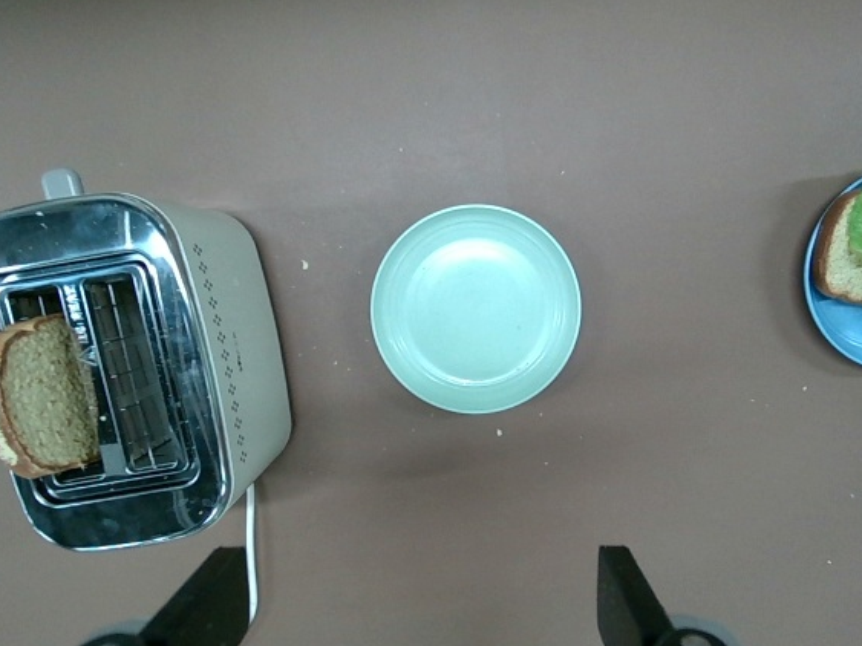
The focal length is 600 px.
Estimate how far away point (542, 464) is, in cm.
60.7
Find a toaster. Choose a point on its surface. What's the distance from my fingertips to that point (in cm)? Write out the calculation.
Where the fingertips would meet: pixel (425, 558), depth ≈ 16.4 cm
Toaster: pixel (156, 285), depth ≈ 39.9 cm
Ahead = object depth - fingertip depth = 39.9 - 16.4 = 23.5 cm
Right of the fingertips ≈ -19.6 cm
Down from the fingertips ≈ -9.5 cm
Total distance = √(ahead² + right² + down²) = √(23.5² + (-19.6)² + (-9.5)²) = 32.0 cm
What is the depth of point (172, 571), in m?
0.619
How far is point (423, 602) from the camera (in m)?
0.627
